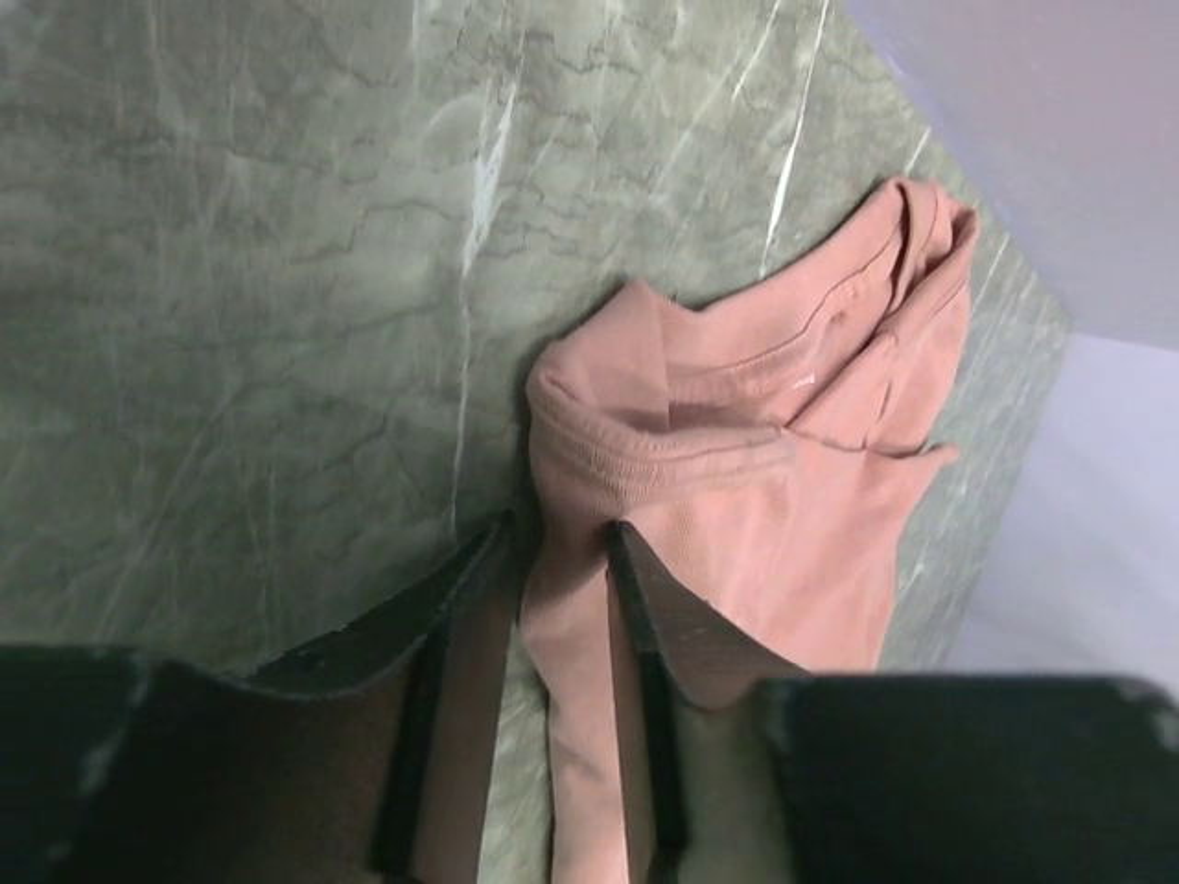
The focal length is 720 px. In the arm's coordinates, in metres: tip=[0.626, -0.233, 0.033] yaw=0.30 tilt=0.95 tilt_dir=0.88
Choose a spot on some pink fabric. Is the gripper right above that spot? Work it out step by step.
Pink fabric: pixel (787, 450)
Going straight down, the gripper lands at: (555, 531)
Error right in the picture ~ 0.071 m
Error up in the picture ~ -0.001 m
Picture right, in the arm's axes = (cos(yaw), sin(yaw)) = (cos(0.30), sin(0.30)) = (0.955, 0.296)
Picture up, in the arm's axes = (-sin(yaw), cos(yaw)) = (-0.296, 0.955)
Move = error right * picture right + error up * picture up = 0.071 * (0.955, 0.296) + (-0.001) * (-0.296, 0.955) = (0.068, 0.020) m
New position = tip + move = (0.626, -0.233) + (0.068, 0.020) = (0.694, -0.213) m
Length of the move = sqrt(0.068**2 + 0.020**2) = 0.071 m
Lined up (within 0.02 m)? 0.071 >= 0.02, so no
